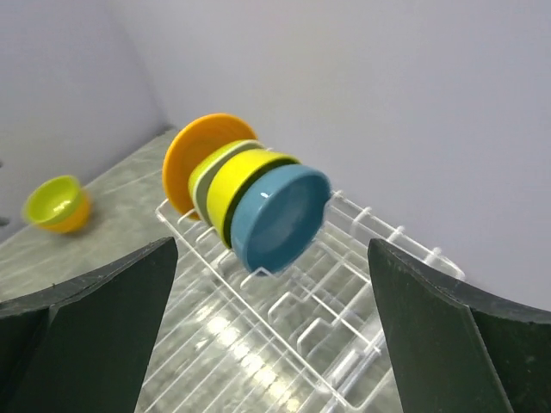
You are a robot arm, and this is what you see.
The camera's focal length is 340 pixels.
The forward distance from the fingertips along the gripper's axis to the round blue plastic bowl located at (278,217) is 12.3 centimetres.
